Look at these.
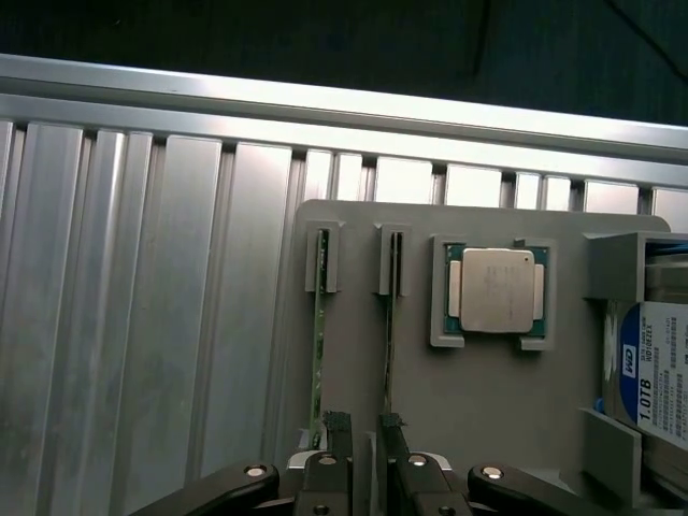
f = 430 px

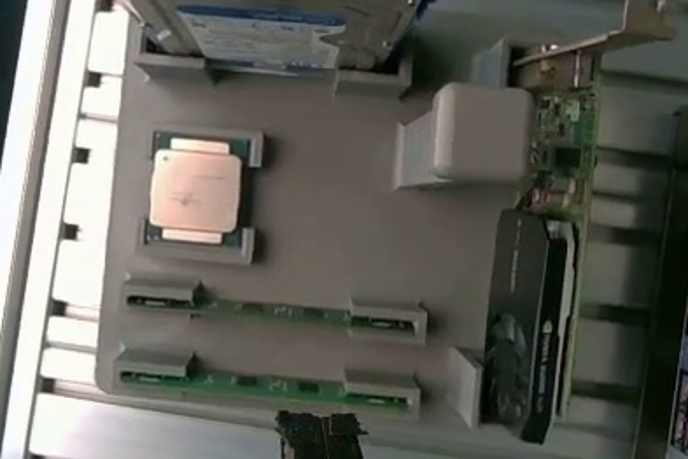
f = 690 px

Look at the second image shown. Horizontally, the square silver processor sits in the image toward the left.
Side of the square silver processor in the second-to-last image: right.
